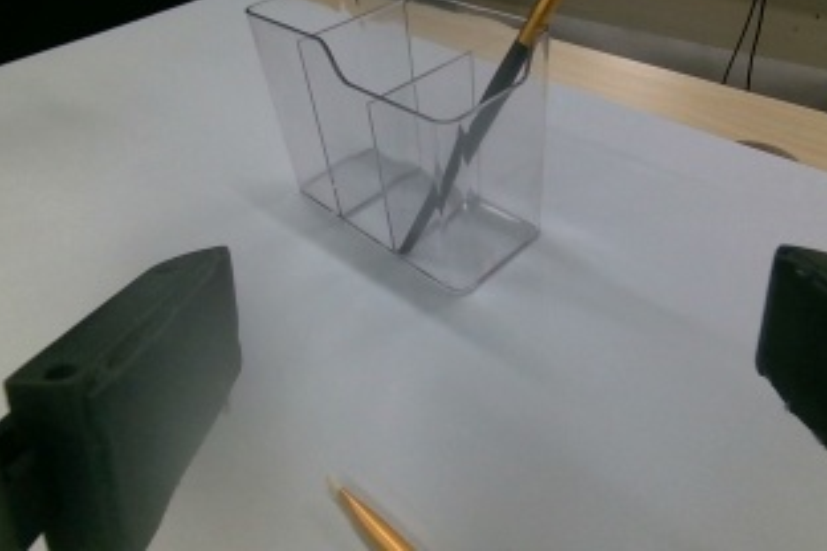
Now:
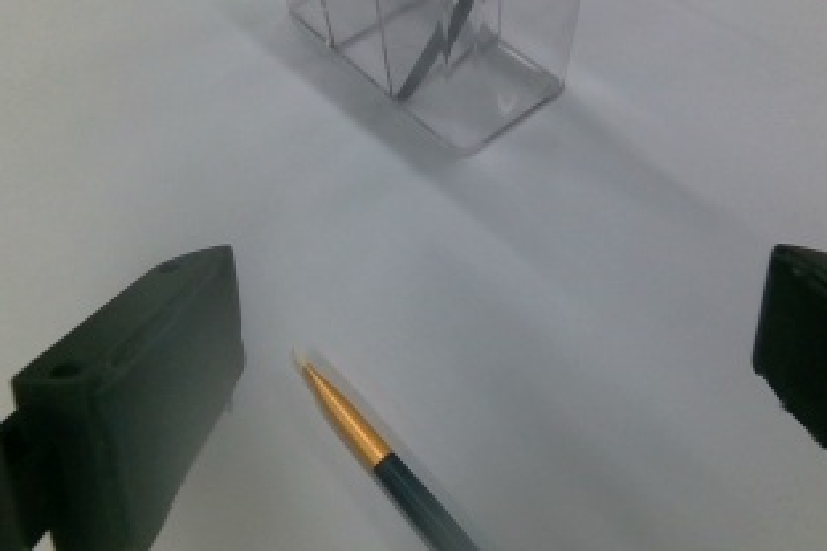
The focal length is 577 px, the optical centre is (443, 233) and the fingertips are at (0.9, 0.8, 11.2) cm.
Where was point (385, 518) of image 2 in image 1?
out of view
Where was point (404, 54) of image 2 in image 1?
[402, 216]
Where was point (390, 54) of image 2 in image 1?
[392, 215]
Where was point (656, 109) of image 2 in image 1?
[620, 243]
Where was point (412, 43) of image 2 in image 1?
[407, 208]
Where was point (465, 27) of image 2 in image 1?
[453, 189]
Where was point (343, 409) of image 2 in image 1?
[382, 531]
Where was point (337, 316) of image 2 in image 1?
[365, 443]
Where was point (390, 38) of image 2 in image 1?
[391, 203]
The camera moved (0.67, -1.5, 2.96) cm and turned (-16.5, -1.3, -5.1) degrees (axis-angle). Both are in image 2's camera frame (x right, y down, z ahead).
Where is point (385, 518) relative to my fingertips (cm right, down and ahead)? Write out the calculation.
In image 1: out of view, so can't triangulate
Depth by eye ≈ 15.3 cm
Right of the camera = (x - centre x) × depth / focal length = (385 - 443) × 15.3 / 577 = -1.5 cm
Down from the camera = (y - centre y) × depth / focal length = (518 - 233) × 15.3 / 577 = 7.6 cm
From the fingertips = (right, down, depth) - fingertips = (-1.5, 7.6, 15.3) - (0.9, 0.8, 11.2) = (-2.4, 6.8, 4.1) cm
Is that point where the fingertips would close? no
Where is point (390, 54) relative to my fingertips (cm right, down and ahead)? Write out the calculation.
In image 1: (392, 215)
Lens distortion: small
With the camera's turn undone = (392, 215) rotated by (16.5, 1.3, 5.1) degrees = (412, 38)
Disparity in x = 412 - 390 = 22 px
Pixels from centre = 412 - 443 = -31 px
Depth = (focal length × move right - pixels from centre × move ahead) / disparity = (577 × 0.67 - (-31) × 2.96) / 22 = (386.59 - (-91.76)) / 22 = 478.35 / 22 = 21.7 cm
Right of the camera = (x - centre x) × depth / focal length = (390 - 443) × 21.7 / 577 = -2.0 cm
Down from the camera = (y - centre y) × depth / focal length = (54 - 233) × 21.7 / 577 = -6.7 cm
From the fingertips = (right, down, depth) - fingertips = (-2.0, -6.7, 21.7) - (0.9, 0.8, 11.2) = (-2.9, -7.5, 10.5) cm
Is that point where the fingertips would close? no
